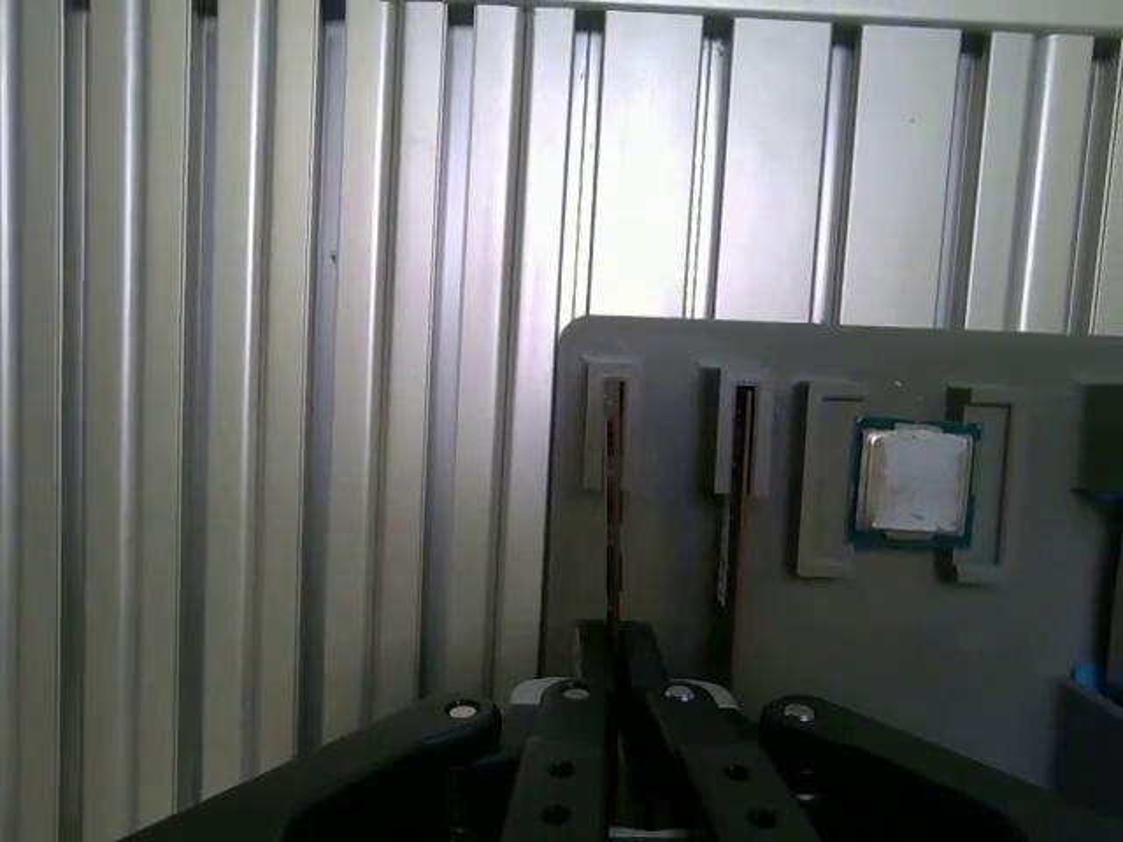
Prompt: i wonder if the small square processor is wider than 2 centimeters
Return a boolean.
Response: true

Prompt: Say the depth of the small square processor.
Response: 20.0 centimeters

